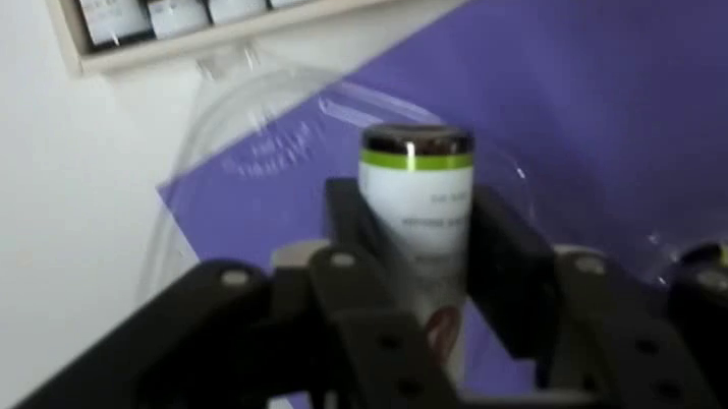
farther from camera (the spot at pixel (395, 193) vs the spot at pixel (676, 210)) = spot at pixel (676, 210)
the spot at pixel (58, 16) camera distance (centimetres) = 27.0
the spot at pixel (383, 355) depth (from camera) (centimetres) = 9.8
depth of the spot at pixel (289, 183) (centimetres) = 31.6
distance camera to the spot at pixel (629, 358) (centimetres) = 10.2
the spot at pixel (656, 109) distance to camera (centimetres) = 30.7
3D dist the spot at pixel (58, 16) to the spot at pixel (383, 355) (centimetres) = 22.7
